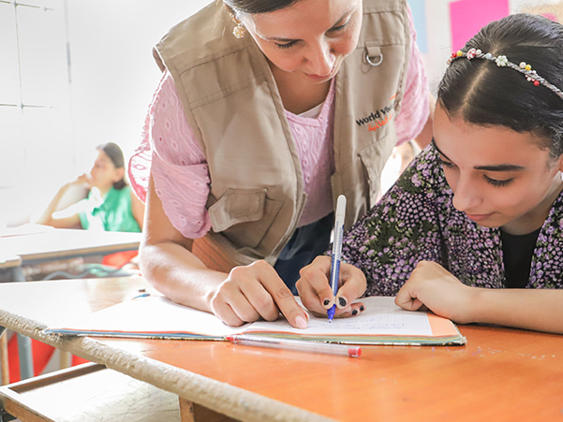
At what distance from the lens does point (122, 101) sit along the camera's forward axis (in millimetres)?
2926

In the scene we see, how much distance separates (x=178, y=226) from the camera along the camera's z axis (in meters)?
1.15

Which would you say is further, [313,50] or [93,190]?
[93,190]

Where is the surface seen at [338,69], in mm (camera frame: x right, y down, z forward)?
(108, -267, 1104)

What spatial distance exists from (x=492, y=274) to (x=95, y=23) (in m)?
2.38

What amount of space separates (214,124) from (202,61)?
117mm

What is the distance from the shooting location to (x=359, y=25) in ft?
3.12

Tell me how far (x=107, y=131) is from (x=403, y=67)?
1.99 metres

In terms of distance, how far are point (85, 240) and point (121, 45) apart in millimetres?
1013

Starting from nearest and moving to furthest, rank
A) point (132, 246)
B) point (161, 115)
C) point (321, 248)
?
point (161, 115) → point (321, 248) → point (132, 246)

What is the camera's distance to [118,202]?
305cm

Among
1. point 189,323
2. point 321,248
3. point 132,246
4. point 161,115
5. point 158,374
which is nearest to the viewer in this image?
point 158,374

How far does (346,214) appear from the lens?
1.27 m

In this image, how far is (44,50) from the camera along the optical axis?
8.66 ft

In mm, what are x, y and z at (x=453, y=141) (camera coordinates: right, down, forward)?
(266, -107, 898)

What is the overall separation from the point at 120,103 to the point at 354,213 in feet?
6.43

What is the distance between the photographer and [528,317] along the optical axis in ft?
2.53

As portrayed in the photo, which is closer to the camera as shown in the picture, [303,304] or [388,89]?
[303,304]

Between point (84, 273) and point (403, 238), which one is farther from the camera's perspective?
point (84, 273)

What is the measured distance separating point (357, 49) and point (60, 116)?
1907 millimetres

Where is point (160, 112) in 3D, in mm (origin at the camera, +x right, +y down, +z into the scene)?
(-222, -181, 1091)

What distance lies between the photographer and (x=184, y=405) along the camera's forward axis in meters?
0.66

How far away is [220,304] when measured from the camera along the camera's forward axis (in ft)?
2.80
